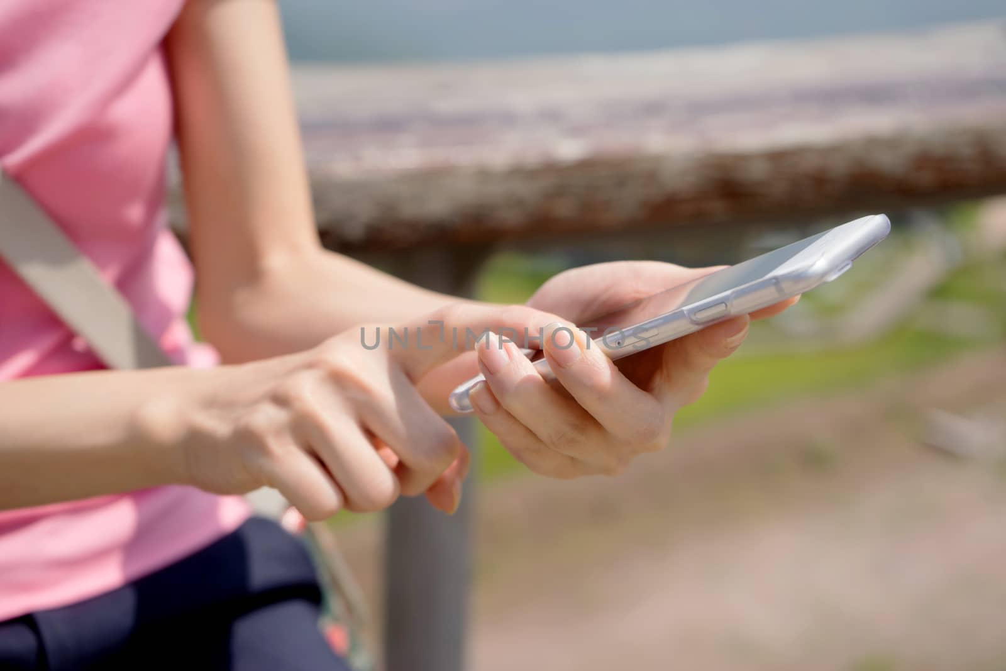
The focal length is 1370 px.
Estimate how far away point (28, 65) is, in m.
0.521
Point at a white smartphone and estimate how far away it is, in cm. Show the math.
Position in the image: (720, 296)
Edge pixels: (449, 402), (889, 229)
Size in pixels = √((889 − 449)² + (402 − 229)²) = 473 px
Actual size ≈ 14.6 cm
Distance = focal length × actual size / size in pixels = 1370 × 14.6 / 473 = 42.3 cm
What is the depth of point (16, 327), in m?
0.538
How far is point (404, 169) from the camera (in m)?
0.620
